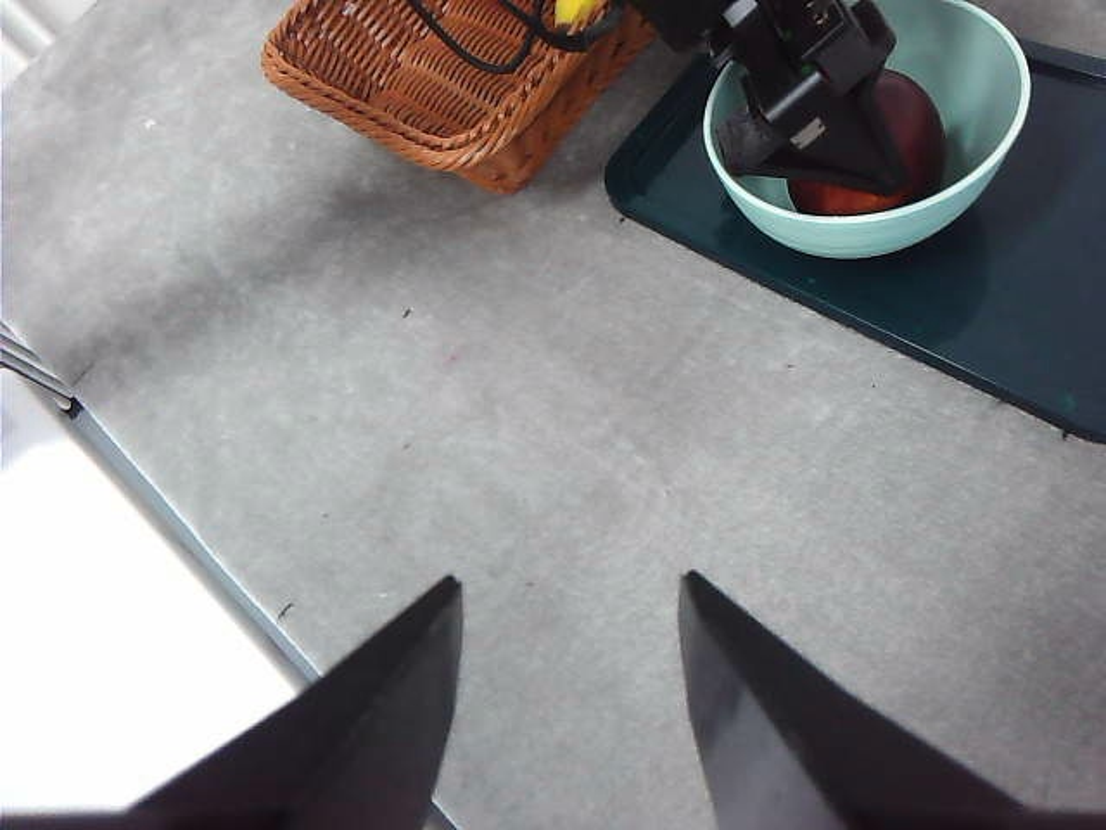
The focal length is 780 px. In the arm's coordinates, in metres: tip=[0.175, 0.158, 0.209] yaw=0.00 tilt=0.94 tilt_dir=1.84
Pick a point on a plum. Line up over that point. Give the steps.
Plum: at (913, 128)
Spot straight below the gripper: (741, 745)
Gap right in the image ≈ 0.096 m
Gap up in the image ≈ 0.207 m
Image right, in the arm's axes = (cos(yaw), sin(yaw)) = (cos(0.00), sin(0.00)) = (1.000, 0.000)
Image up, in the arm's axes = (-sin(yaw), cos(yaw)) = (0.000, 1.000)
Move = gap right × image right + gap up × image up = 0.096 × (1.000, 0.000) + 0.207 × (0.000, 1.000) = (0.096, 0.207) m
Goal = tip + move = (0.175, 0.158) + (0.096, 0.207) = (0.271, 0.365) m
Distance to move = √(0.096² + 0.207²) = 0.228 m
Lined up already (within 0.02 m)? 0.228 ≥ 0.02, so no
